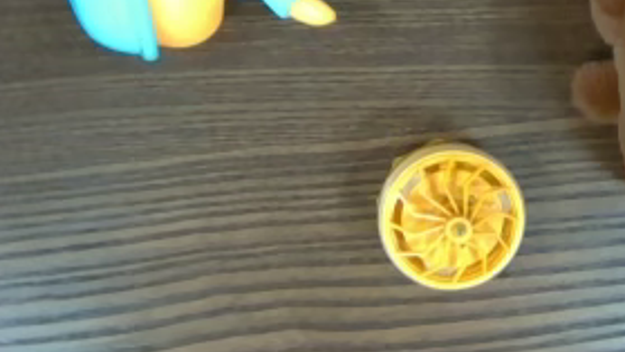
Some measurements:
Is the surface at x=525, y=162 less than 5 inches out from the lens? Reply YES or NO.
=> NO
What's the depth to the surface at x=473, y=310? Report lengths in inches.
=> 11.2
How far does the surface at x=507, y=216 lie from the point of view of this shot? Report lengths in inches.
=> 10.0
Distance between the surface at x=357, y=348 and the surface at x=525, y=162 please
Report lengths in inches.
=> 3.8
Depth of the surface at x=572, y=19 from the viewer? Report lengths in inches.
=> 10.3
Checking: how far is the surface at x=357, y=348 from my camera right now? Report lengths in inches.
=> 11.4
Are the camera and the surface at x=54, y=142 separated by more than 15 inches? Reply YES or NO.
=> NO
Between the surface at x=572, y=19 and the surface at x=54, y=142, what's the distance? Report lengths in inches.
=> 7.8
